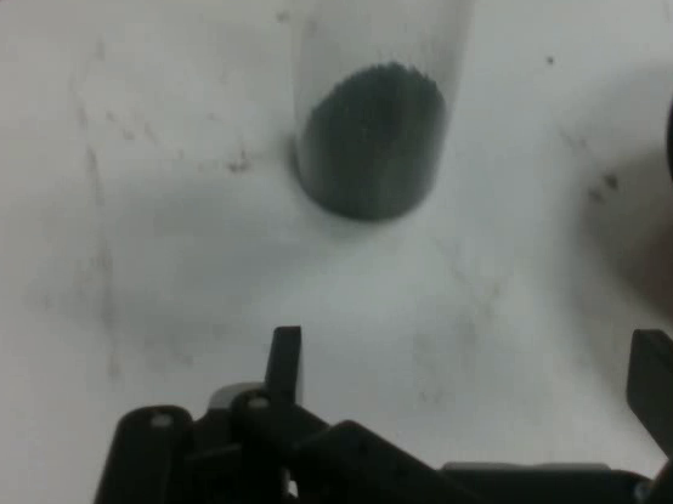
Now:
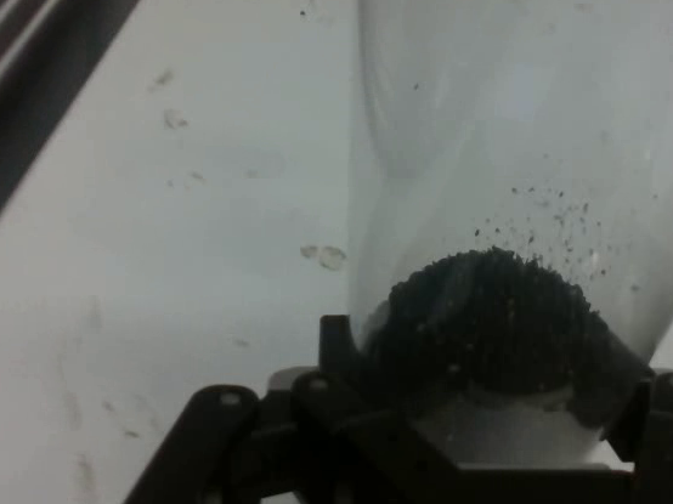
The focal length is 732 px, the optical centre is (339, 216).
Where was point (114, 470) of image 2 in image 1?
[117, 162]
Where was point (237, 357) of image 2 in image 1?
[218, 93]
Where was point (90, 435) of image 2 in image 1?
[98, 137]
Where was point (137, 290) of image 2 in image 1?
[137, 37]
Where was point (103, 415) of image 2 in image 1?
[108, 125]
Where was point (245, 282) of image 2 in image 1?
[228, 38]
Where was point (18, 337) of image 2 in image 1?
[38, 64]
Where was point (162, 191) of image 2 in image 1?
out of view
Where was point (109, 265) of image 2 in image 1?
[114, 16]
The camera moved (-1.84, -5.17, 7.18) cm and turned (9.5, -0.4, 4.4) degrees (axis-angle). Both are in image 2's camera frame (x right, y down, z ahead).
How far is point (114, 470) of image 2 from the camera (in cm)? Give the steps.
In image 1: (117, 162)
Lens distortion: small
Corrected for the turn = (117, 162) rotated by (-9.5, 0.4, -4.4) degrees = (123, 301)
Disparity in y = 301 - 470 = -169 px
Pixels from centre = 301 - 216 = 85 px
Depth = (focal length * move down - pixels from centre * move ahead) / disparity = (732 * (-5.17) - 85 * 7.18) / (-169) = (-3784.44 - 610.3) / (-169) = -4394.74 / (-169) = 26.0 cm
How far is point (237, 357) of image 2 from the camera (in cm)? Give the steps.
In image 1: (218, 93)
Lens distortion: small
Corrected for the turn = (218, 93) rotated by (-9.5, 0.4, -4.4) degrees = (220, 225)
Disparity in y = 225 - 357 = -132 px
Pixels from centre = 225 - 216 = 9 px
Depth = (focal length * move down - pixels from centre * move ahead) / disparity = (732 * (-5.17) - 9 * 7.18) / (-132) = (-3784.44 - 64.62) / (-132) = -3849.06 / (-132) = 29.2 cm
